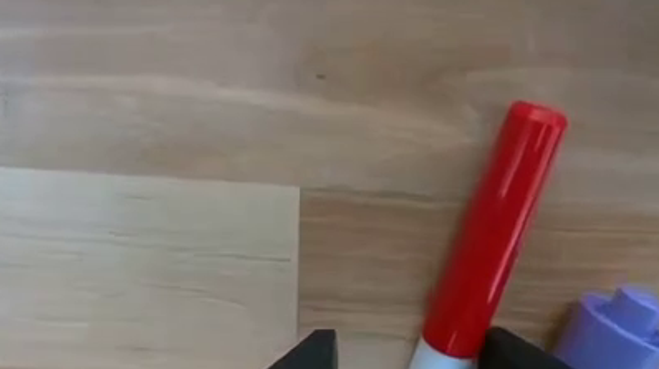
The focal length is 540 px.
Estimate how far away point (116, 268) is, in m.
0.109
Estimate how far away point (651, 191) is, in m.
0.101
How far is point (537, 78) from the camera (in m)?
0.093
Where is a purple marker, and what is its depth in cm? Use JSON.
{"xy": [615, 345], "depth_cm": 10.0}
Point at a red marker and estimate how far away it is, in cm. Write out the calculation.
Position in the image: (469, 292)
Edge pixels: (426, 323), (480, 344)
Size in pixels = √((480 - 426)² + (344 - 323)²) = 58 px
Real size ≈ 1.1 cm
Distance = focal length · real size / size in pixels = 540 · 1.1 / 58 = 10.2 cm
